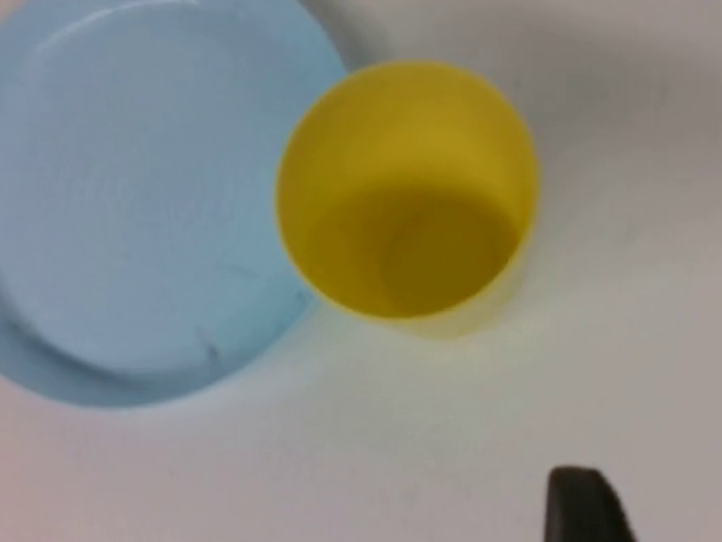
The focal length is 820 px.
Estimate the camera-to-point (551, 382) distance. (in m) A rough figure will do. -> Relative to the camera, point (551, 382) sits at a depth of 0.32 metres.
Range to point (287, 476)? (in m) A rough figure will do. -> Seen from the camera, point (287, 476) lies at a depth of 0.34 metres.
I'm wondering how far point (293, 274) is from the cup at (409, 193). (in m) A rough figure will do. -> The 3D distance between the cup at (409, 193) and point (293, 274) comes to 0.06 metres.
